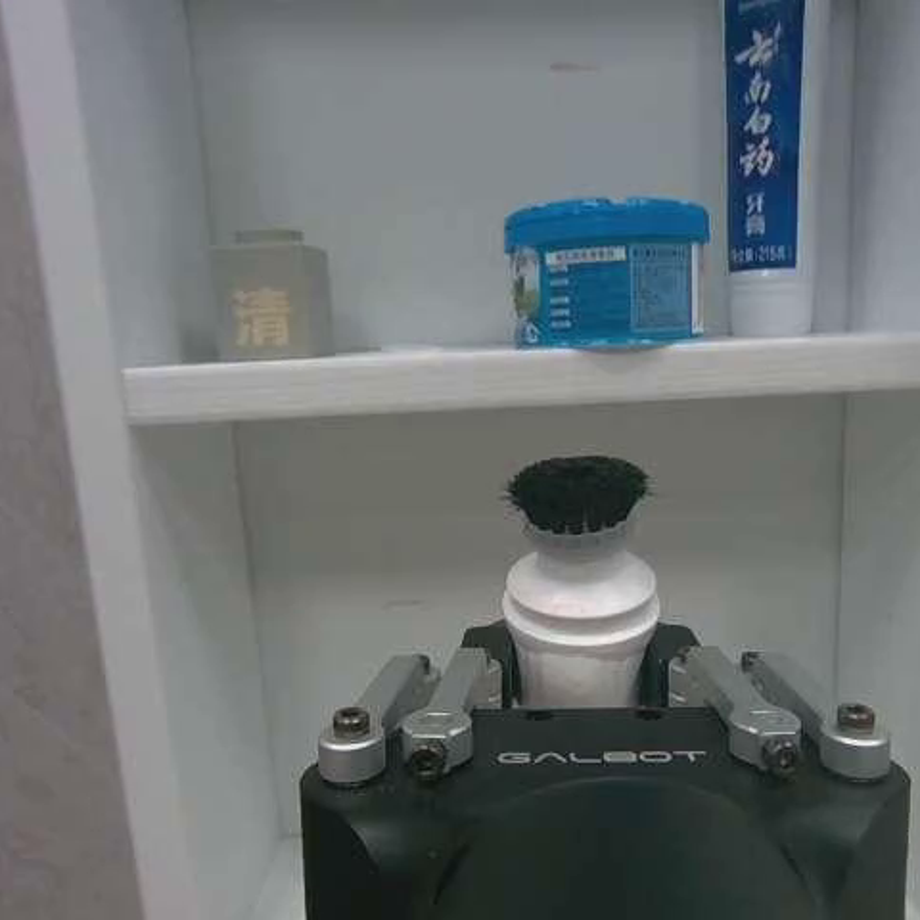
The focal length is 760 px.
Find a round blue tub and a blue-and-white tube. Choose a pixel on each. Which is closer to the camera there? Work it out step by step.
Round blue tub: at (610, 275), depth ~ 22.8 cm
Blue-and-white tube: at (765, 161), depth ~ 28.2 cm
Depths: 22.8 < 28.2
Closer: round blue tub
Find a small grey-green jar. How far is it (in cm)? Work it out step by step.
Location: (271, 292)
Opposite edges: (217, 297), (330, 291)
Apparent span = sqrt((330 - 217)**2 + (297 - 291)**2) = 113 px
True span ~ 3.8 cm
Distance from the camera = focal length * true span / apparent span = 760 * 3.8 / 113 = 25.6 cm
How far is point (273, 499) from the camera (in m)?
0.322
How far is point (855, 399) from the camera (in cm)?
31.8
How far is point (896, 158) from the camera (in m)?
0.271
